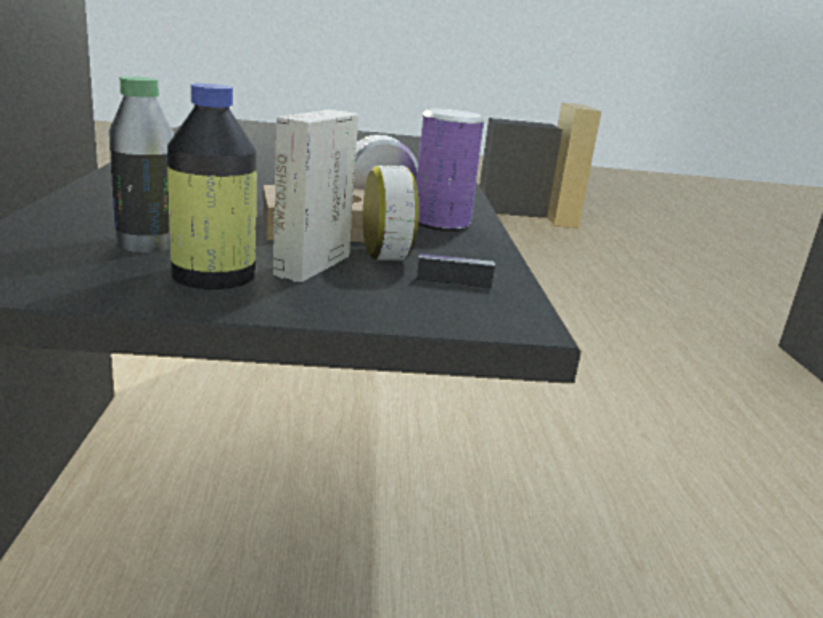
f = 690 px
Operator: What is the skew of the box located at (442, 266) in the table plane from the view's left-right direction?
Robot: around 3°
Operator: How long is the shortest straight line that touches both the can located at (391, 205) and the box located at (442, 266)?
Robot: around 0.014 m
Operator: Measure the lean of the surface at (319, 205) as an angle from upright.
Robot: around 0°
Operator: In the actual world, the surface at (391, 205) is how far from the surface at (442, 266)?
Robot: around 0.068 m
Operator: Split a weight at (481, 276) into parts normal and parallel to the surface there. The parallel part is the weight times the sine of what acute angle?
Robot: around 90°
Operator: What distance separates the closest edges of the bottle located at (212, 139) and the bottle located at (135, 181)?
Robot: around 0.041 m
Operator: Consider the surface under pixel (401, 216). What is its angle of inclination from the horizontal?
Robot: around 78°
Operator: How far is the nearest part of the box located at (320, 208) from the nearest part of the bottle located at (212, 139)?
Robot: around 0.014 m
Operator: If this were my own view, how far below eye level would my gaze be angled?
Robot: around 22°
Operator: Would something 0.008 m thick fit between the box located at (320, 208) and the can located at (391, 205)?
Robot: yes
